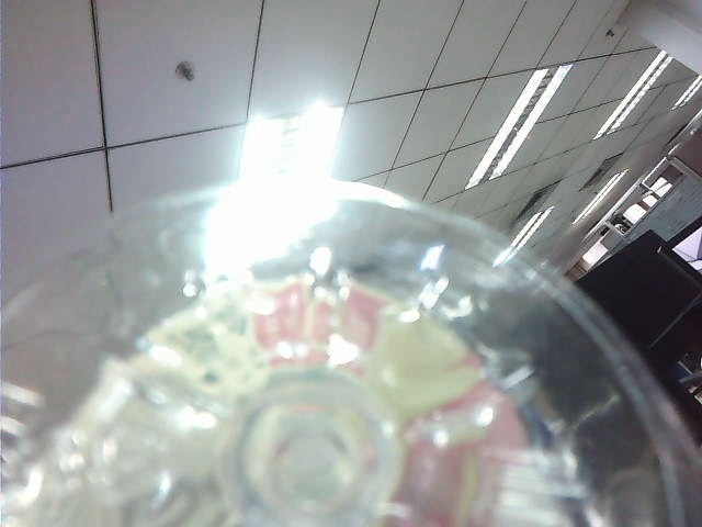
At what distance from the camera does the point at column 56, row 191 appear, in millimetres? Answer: Around 1945 mm.
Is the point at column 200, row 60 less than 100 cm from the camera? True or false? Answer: False
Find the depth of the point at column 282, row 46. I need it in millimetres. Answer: Roughly 2081 mm.
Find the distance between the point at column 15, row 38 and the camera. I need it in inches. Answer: It's about 58.4 in away.
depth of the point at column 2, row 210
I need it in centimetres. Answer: It's roughly 186.5 cm from the lens.
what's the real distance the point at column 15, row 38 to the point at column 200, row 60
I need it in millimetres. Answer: Looks like 602 mm.
